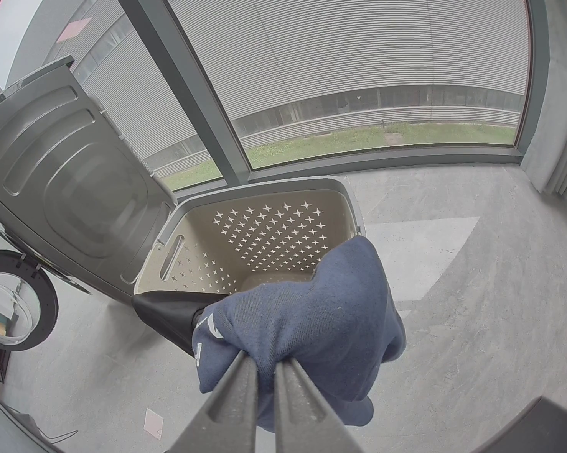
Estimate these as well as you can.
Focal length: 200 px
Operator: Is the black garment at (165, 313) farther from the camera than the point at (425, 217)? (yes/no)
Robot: no
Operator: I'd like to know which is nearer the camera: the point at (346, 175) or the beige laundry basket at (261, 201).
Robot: beige laundry basket at (261, 201)
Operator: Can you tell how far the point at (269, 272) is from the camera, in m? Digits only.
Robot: 0.625
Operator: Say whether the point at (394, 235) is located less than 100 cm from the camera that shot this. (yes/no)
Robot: yes
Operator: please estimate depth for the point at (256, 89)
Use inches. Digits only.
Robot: 27.7
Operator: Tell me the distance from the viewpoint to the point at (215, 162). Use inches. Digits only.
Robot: 31.7
